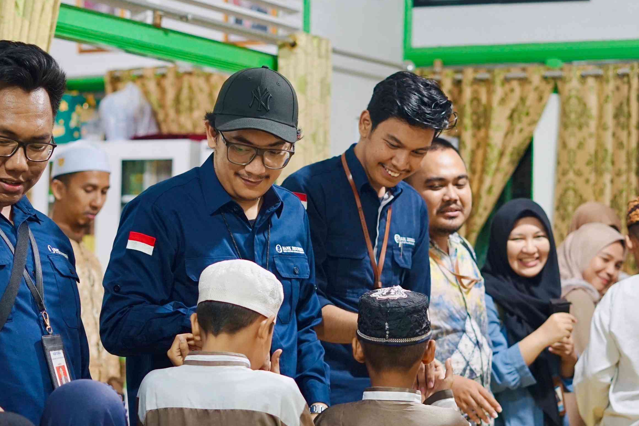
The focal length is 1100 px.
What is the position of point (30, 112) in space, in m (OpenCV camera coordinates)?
(-0.52, -0.18, 1.98)

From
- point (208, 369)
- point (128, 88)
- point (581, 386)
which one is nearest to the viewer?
point (208, 369)

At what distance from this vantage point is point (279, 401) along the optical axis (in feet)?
7.00

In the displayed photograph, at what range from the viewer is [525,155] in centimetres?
710

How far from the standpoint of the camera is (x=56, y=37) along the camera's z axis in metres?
4.65

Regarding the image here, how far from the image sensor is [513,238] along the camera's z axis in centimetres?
399

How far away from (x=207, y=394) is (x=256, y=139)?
585 millimetres

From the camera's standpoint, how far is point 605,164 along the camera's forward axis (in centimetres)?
666

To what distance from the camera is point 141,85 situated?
6.61 meters

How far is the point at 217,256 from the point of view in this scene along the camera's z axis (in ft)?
7.88

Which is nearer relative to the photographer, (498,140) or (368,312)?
(368,312)

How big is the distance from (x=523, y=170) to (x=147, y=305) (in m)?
5.11

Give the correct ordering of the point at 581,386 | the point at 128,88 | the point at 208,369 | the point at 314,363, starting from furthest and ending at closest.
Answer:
the point at 128,88 → the point at 581,386 → the point at 314,363 → the point at 208,369

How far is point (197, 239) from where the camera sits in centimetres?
241

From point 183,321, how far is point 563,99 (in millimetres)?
4955

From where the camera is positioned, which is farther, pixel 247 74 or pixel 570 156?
pixel 570 156

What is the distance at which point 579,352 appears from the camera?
169 inches

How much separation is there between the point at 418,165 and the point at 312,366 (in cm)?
64

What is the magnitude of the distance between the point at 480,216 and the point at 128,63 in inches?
94.7

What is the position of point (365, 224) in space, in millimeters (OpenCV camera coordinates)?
(121, 30, 2895)

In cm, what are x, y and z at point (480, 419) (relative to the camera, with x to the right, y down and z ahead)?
(43, 55, 289)

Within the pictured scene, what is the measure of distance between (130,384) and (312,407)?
0.42 m
